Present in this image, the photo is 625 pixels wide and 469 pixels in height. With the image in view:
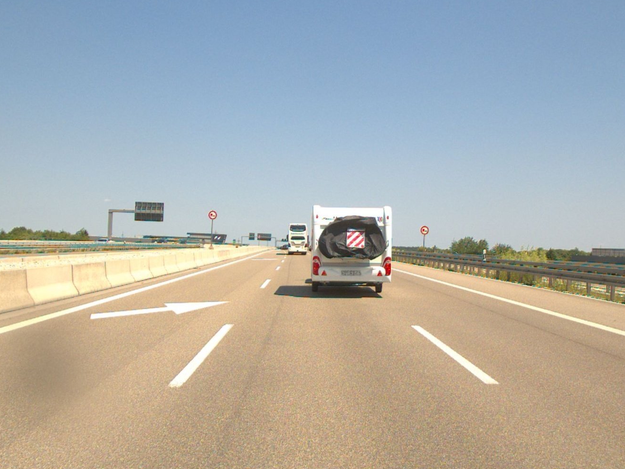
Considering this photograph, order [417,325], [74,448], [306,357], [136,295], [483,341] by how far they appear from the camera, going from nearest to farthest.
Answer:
[74,448]
[306,357]
[483,341]
[417,325]
[136,295]

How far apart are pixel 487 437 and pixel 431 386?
2.24m

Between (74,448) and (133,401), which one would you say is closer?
(74,448)

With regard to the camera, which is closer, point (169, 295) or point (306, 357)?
point (306, 357)

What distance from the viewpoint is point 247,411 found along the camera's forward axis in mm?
6906

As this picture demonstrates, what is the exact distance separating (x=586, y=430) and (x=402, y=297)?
15.5m

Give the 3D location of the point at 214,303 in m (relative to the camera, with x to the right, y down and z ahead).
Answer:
(-2.43, 1.64, 19.20)

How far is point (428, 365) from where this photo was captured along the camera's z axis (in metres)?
9.64

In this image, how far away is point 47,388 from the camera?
25.8ft

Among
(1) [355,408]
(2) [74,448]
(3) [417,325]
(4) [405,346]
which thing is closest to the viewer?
(2) [74,448]

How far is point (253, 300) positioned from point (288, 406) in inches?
516

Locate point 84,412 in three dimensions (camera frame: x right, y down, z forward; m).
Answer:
(-2.05, 1.53, 6.94)

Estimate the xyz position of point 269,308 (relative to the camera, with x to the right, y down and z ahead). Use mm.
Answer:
(-991, 1642, 17881)

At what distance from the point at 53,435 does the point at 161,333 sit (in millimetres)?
6743

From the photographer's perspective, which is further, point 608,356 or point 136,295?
point 136,295

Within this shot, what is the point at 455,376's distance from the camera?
29.4 ft

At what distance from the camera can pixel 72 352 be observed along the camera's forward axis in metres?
10.5

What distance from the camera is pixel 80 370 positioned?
903cm

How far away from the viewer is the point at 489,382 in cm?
851

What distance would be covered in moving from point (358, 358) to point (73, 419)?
4524 mm

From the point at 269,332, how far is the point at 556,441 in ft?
25.5

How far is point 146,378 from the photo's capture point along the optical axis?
28.1ft

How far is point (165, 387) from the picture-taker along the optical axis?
26.4 ft
